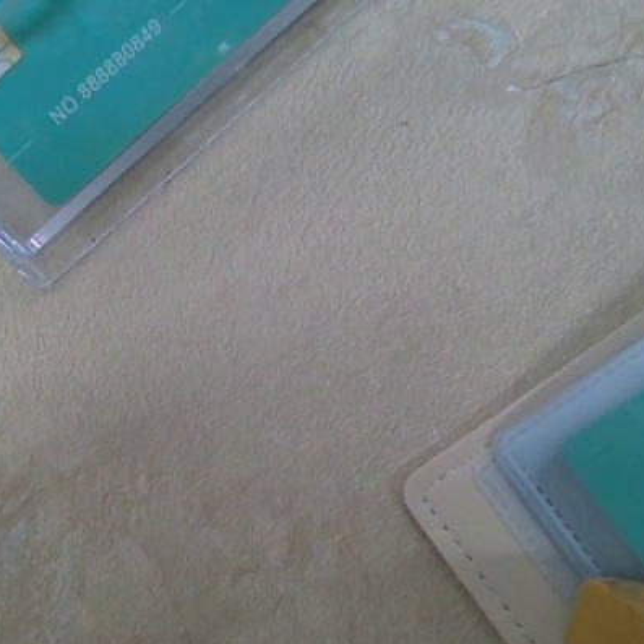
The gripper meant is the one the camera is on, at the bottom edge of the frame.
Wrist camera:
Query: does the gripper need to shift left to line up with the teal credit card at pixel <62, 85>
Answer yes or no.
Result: Yes.
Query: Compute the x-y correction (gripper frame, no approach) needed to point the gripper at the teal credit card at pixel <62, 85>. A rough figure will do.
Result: Left by 4 cm and up by 7 cm.
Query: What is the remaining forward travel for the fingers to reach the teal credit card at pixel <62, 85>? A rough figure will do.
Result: 6 cm.
